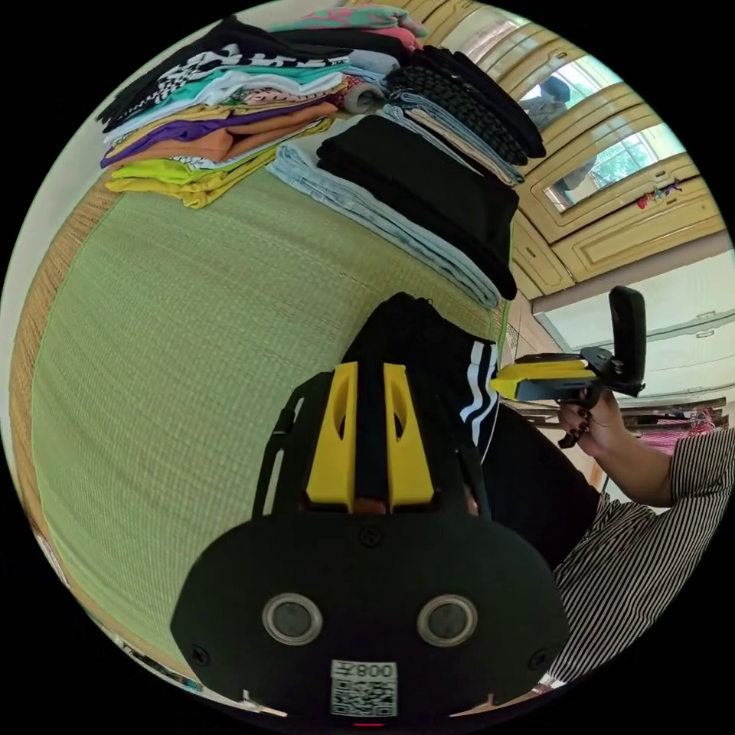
How far away does pixel 259,246 sit from the point where this was shot? (in mm)
239
How far away does pixel 306,247 sit from the point where this was shot? (in mm)
258
How far away does pixel 193,447 sit from the point where this was shot? (in mm)
198
How far away does pixel 377,299 sit from the point where this was shot? (in mm)
281
How far away does pixel 201,328 sit from the point where this was shot? (in mm)
212
How far away does pixel 480,296 sit from the point where this was shot? (in mm)
323
